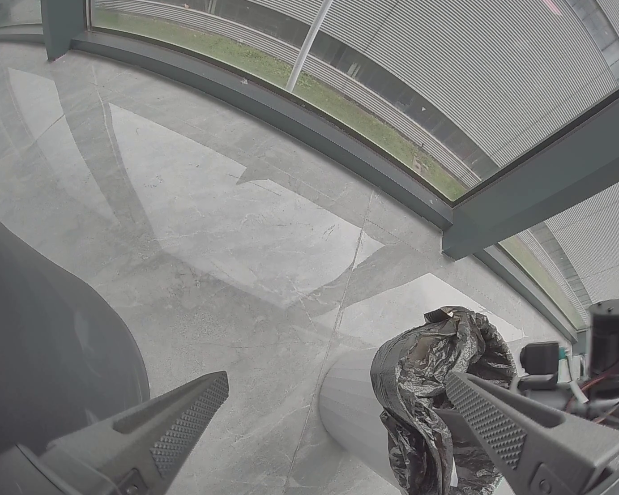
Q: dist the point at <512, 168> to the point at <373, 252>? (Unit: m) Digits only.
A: 0.406
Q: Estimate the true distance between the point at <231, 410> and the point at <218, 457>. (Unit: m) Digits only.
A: 0.079
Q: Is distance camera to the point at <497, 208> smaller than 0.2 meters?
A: No.
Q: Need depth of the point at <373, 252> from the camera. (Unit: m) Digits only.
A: 0.510
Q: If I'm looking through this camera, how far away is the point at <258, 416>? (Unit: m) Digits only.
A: 0.306
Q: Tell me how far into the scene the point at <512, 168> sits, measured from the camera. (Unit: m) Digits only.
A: 0.417
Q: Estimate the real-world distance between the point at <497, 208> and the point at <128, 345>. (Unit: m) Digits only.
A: 0.772
